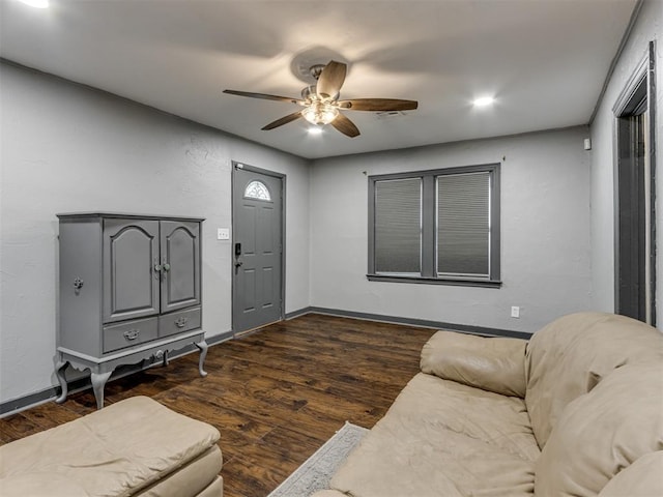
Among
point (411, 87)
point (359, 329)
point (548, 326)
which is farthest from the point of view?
point (359, 329)

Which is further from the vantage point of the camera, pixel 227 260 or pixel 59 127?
pixel 227 260

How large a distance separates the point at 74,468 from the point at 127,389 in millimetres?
1947

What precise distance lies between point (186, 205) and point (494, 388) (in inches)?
131

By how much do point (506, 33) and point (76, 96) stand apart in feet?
10.7

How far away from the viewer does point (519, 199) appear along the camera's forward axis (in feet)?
14.0

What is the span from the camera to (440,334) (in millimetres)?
2312

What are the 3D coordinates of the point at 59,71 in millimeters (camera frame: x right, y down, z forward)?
(-2068, -1343, 2648)

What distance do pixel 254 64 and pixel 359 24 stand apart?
0.88 meters

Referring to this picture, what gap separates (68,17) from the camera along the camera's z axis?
2010mm

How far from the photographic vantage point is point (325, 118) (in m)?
2.68

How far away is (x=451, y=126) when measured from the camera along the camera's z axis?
3.98m

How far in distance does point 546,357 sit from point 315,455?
4.42ft

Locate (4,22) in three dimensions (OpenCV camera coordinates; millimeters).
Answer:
(-1920, -1329, 2045)

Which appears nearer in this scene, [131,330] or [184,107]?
[131,330]

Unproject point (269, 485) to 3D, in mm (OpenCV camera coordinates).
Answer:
(-315, 1210, 1780)

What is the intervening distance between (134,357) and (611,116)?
13.4 feet

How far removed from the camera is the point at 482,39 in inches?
88.8

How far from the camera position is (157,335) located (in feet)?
9.30

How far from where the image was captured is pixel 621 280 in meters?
2.46

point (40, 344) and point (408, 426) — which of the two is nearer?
point (408, 426)

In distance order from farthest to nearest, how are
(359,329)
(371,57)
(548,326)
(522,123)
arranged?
(359,329)
(522,123)
(371,57)
(548,326)

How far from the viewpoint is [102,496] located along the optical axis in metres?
1.08
